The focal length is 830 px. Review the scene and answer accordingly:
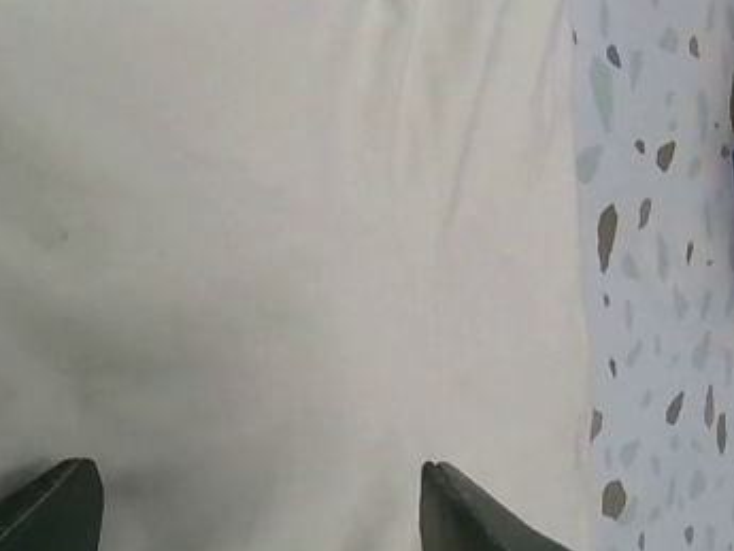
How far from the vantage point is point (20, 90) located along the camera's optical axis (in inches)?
5.70

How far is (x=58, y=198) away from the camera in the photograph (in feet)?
0.493

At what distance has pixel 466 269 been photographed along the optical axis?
24.7 cm

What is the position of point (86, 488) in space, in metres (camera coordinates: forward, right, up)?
(0.133, -0.047, -0.035)

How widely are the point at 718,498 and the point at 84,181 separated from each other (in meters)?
0.360

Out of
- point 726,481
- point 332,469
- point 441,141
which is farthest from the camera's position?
point 726,481

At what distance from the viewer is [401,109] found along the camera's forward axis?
0.732 ft

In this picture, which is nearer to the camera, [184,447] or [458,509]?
[458,509]

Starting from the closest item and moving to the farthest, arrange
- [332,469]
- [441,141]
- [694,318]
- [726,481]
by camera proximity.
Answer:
[332,469] → [441,141] → [694,318] → [726,481]

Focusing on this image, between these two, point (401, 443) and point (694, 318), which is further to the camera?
point (694, 318)

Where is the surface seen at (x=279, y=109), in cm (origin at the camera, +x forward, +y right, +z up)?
(19.1, -2.0, 3.7)

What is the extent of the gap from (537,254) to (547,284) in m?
0.012

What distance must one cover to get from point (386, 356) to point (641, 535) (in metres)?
0.185

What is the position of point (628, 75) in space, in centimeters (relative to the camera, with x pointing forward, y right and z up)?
(32.0, 9.6, 7.3)

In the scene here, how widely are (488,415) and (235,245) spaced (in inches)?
4.40

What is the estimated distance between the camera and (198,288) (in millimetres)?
174

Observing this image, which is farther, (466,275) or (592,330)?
(592,330)

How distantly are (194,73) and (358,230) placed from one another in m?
0.060

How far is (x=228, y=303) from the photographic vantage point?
0.592 ft

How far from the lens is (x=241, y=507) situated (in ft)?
0.602

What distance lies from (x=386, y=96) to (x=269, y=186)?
0.048m

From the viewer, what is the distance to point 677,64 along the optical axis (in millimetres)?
353

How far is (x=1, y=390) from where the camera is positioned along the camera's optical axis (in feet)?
0.465
